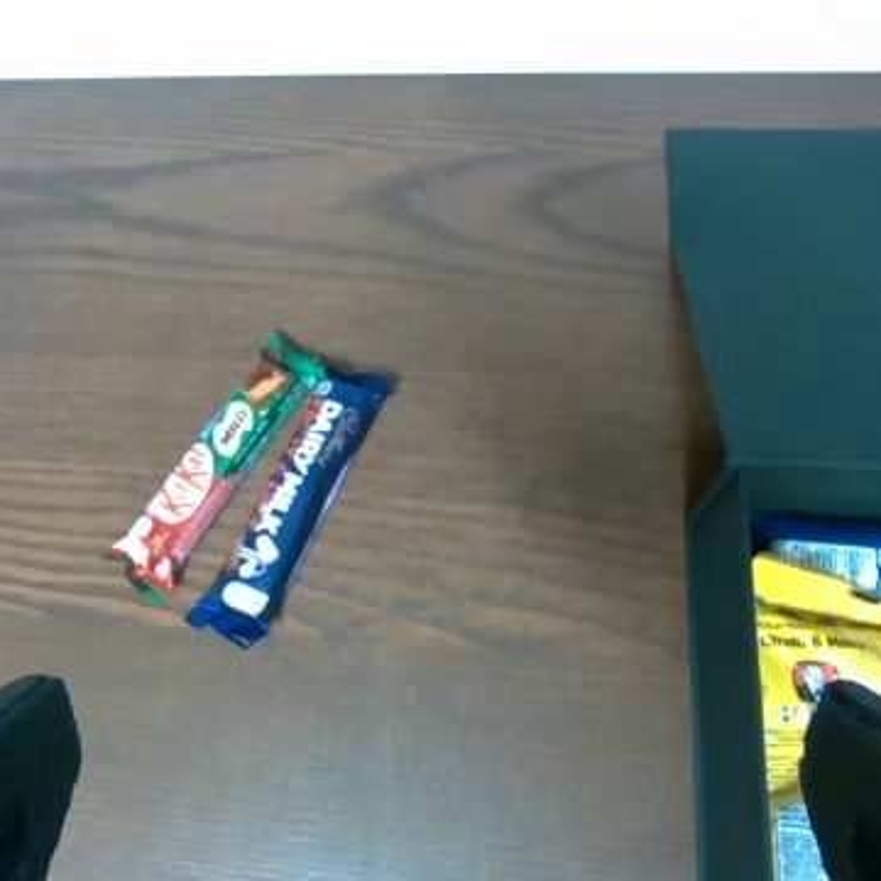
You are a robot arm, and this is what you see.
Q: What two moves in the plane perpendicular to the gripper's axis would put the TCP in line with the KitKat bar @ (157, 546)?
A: The alignment correction needed for the KitKat bar @ (157, 546) in the gripper frame is 13.0 cm to the left and 13.9 cm down.
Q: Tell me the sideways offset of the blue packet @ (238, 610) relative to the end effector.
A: To be in line with the blue packet @ (238, 610), the fingertips should slide 8.7 cm to the left.
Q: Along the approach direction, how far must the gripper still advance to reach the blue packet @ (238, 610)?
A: The along-axis distance from the fingertips to the blue packet @ (238, 610) works out to 21.8 cm.
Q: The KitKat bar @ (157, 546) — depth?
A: Judging by eye, the KitKat bar @ (157, 546) is 37.6 cm from the camera.
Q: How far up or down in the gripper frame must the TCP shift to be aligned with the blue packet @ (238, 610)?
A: In the gripper frame, the vertical correction needed to align with the blue packet @ (238, 610) is 15.5 cm down.
